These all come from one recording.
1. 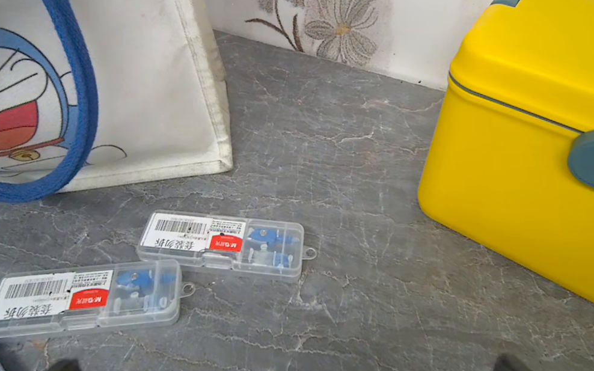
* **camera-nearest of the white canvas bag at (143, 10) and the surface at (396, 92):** The white canvas bag at (143, 10)
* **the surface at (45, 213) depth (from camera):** 35 cm
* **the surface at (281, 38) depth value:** 56 cm
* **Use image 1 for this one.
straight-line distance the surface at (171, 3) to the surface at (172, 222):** 16 cm
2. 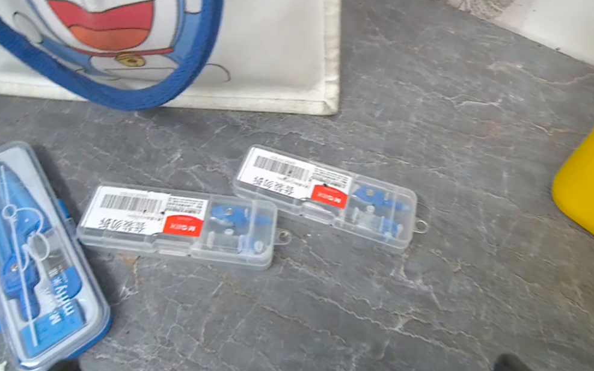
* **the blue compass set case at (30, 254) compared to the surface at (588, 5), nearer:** The blue compass set case at (30, 254)
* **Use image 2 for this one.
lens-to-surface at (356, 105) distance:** 36 cm
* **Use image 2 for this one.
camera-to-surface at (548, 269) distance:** 28 cm
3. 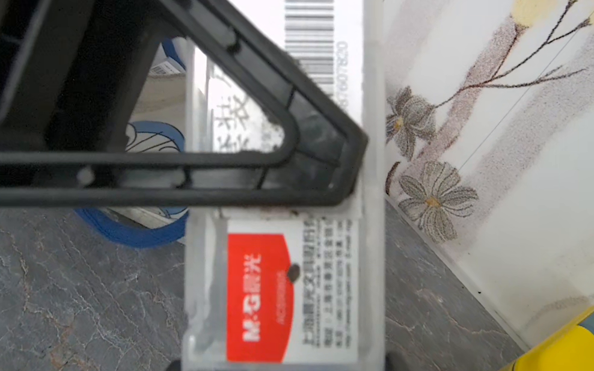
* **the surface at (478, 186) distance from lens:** 50 cm
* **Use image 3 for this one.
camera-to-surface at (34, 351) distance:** 30 cm
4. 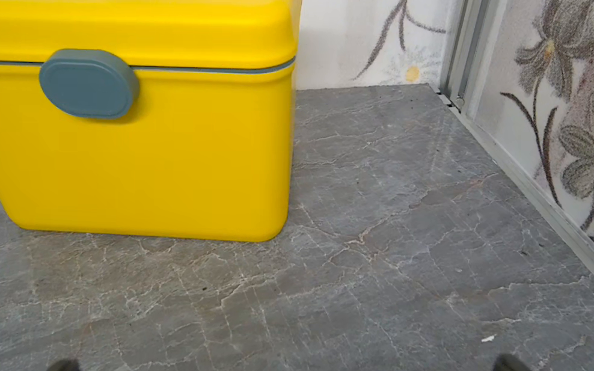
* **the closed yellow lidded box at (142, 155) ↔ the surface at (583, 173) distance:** 36 cm
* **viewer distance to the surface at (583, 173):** 37 cm
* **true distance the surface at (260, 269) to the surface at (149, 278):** 7 cm
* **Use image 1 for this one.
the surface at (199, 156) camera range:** 37 cm
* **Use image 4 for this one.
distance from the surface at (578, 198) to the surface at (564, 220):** 8 cm
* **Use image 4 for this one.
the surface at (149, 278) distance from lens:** 26 cm
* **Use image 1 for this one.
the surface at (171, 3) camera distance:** 27 cm
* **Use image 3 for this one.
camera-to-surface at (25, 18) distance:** 7 cm
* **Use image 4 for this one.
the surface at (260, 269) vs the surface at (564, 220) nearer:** The surface at (260, 269)
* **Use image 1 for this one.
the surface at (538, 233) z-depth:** 29 cm
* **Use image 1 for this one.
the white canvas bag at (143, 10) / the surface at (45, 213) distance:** 19 cm
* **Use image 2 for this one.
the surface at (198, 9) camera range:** 23 cm
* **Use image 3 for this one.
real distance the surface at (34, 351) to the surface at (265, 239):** 31 cm
